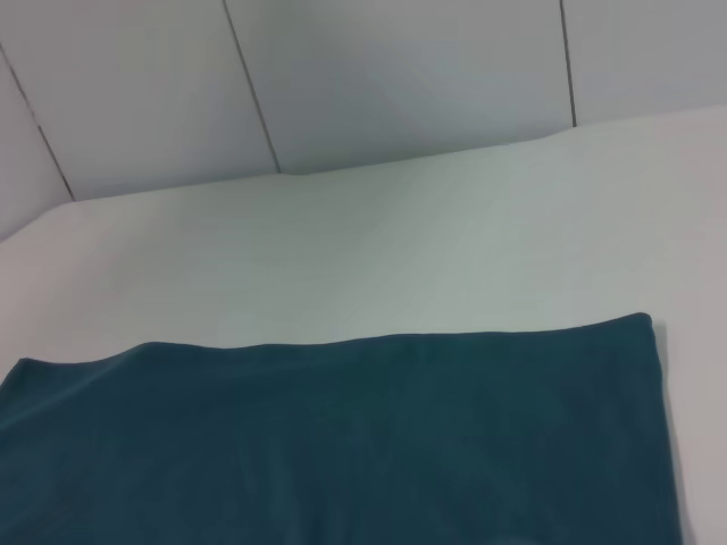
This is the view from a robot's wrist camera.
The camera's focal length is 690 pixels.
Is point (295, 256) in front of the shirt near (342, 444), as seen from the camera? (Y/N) N
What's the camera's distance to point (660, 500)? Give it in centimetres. around 33.3 centimetres
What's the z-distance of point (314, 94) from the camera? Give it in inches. around 34.2 inches
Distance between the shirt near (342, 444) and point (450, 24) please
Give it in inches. around 21.2 inches
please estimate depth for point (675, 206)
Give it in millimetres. around 588 millimetres
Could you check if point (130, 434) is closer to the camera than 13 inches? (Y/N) N
